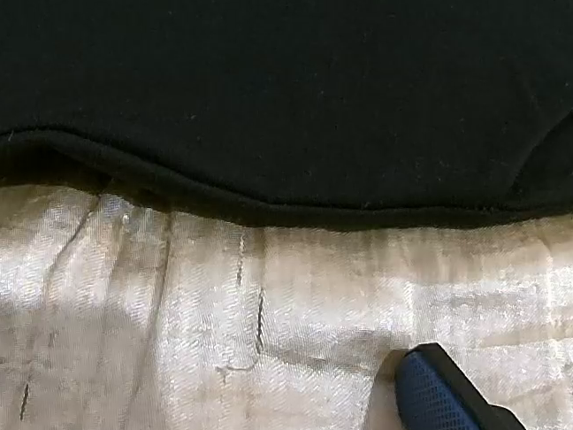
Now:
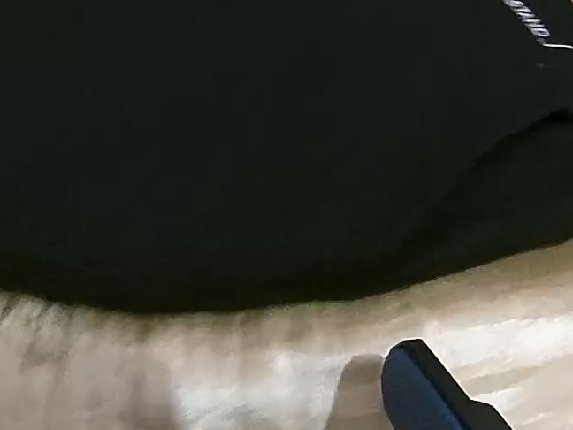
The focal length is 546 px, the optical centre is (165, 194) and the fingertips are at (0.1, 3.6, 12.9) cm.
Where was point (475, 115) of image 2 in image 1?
[558, 77]
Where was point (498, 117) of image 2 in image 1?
out of view
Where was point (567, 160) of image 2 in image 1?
out of view
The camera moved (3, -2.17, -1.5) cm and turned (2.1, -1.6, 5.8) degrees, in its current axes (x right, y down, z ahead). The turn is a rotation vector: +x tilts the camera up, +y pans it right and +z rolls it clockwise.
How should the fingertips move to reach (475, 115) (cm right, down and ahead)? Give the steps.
Same point in image 1: (558, 77)
Lens distortion: too large to triangulate
Estimated depth ≈ 15.8 cm
Right of the camera ≈ 10.2 cm
Down from the camera ≈ -2.6 cm
From the fingertips = (right, down, depth) - fingertips = (10.2, -2.6, 15.8) - (0.1, 3.6, 12.9) = (10.1, -6.2, 2.9) cm
Between the fingers? no
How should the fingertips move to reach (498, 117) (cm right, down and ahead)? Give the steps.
Same point in image 1: out of view, so can't triangulate
Estimated depth ≈ 15.6 cm
Right of the camera ≈ 11.1 cm
Down from the camera ≈ -2.6 cm
From the fingertips = (right, down, depth) - fingertips = (11.1, -2.6, 15.6) - (0.1, 3.6, 12.9) = (11.0, -6.2, 2.7) cm
Between the fingers? no
